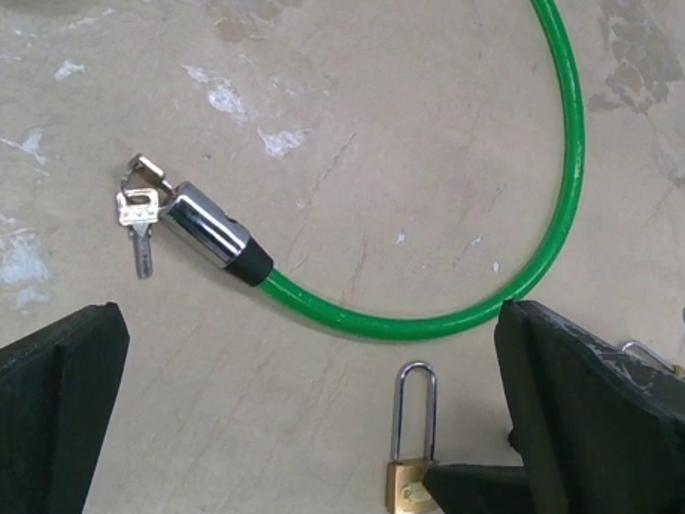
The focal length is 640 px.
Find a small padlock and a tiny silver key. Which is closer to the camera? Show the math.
Small padlock: pixel (409, 499), depth ≈ 35.0 cm
Tiny silver key: pixel (138, 199), depth ≈ 29.9 cm
Depths: 29.9 < 35.0
Closer: tiny silver key
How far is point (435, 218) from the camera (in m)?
0.38
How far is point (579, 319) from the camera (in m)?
0.43
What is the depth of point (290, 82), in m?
0.34
